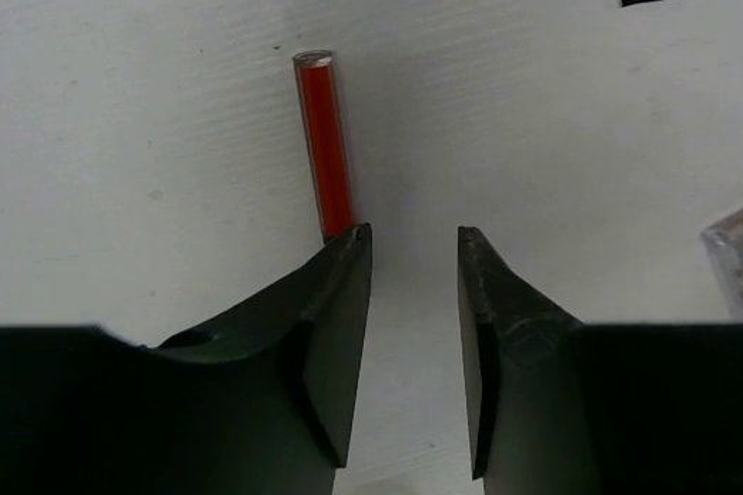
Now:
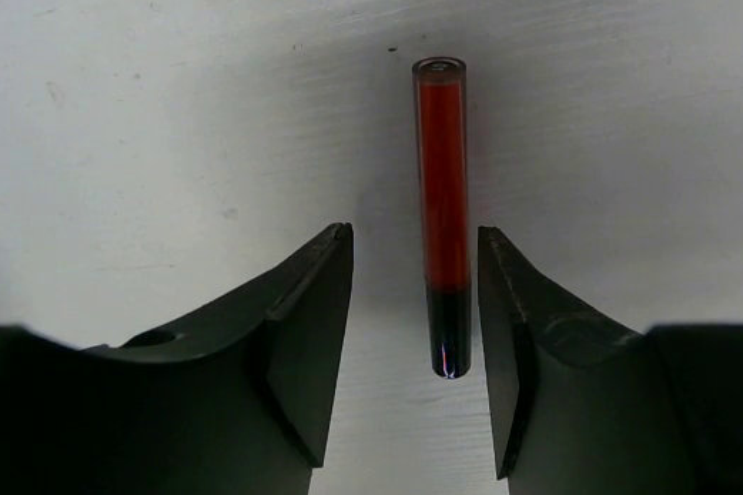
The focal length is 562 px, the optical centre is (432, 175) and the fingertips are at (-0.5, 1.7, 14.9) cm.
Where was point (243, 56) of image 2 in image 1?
[161, 59]
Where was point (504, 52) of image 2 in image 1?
[369, 42]
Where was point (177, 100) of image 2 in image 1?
[107, 100]
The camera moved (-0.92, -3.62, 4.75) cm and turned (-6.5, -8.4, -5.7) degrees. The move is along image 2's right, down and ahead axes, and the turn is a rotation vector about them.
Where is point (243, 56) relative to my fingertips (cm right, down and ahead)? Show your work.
Match in image 1: (161, 59)
Lens distortion: small
Corrected for the turn = (161, 59) rotated by (6.5, 8.4, 5.7) degrees = (265, -23)
Shift in y = -23 − 56 = -79 px
Pixels from centre = -23 − 175 = -198 px
Depth = (focal length × move down − pixels from centre × move ahead) / shift = (562 × (-3.62) − (-198) × 4.75) / (-79) = (-2034.44 − (-940.5)) / (-79) = -1093.94 / (-79) = 13.8 cm
Right of the camera = (x − centre x) × depth / focal length = (243 − 432) × 13.8 / 562 = -4.6 cm
Down from the camera = (y − centre y) × depth / focal length = (56 − 175) × 13.8 / 562 = -2.9 cm
From the fingertips = (right, down, depth) − fingertips = (-4.6, -2.9, 13.8) − (-0.5, 1.7, 14.9) = (-4.1, -4.6, -1.1) cm
Would the fingertips close on that exact spot? no
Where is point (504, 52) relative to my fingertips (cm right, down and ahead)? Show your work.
Match in image 1: (369, 42)
Lens distortion: small
Corrected for the turn = (369, 42) rotated by (6.5, 8.4, 5.7) degrees = (468, -29)
Shift in y = -29 − 52 = -81 px
Pixels from centre = -29 − 175 = -204 px
Depth = (focal length × move down − pixels from centre × move ahead) / shift = (562 × (-3.62) − (-204) × 4.75) / (-81) = (-2034.44 − (-969)) / (-81) = -1065.44 / (-81) = 13.2 cm
Right of the camera = (x − centre x) × depth / focal length = (504 − 432) × 13.2 / 562 = 1.7 cm
Down from the camera = (y − centre y) × depth / focal length = (52 − 175) × 13.2 / 562 = -2.9 cm
From the fingertips = (right, down, depth) − fingertips = (1.7, -2.9, 13.2) − (-0.5, 1.7, 14.9) = (2.2, -4.6, -1.7) cm
Would the fingertips close on that exact spot? no
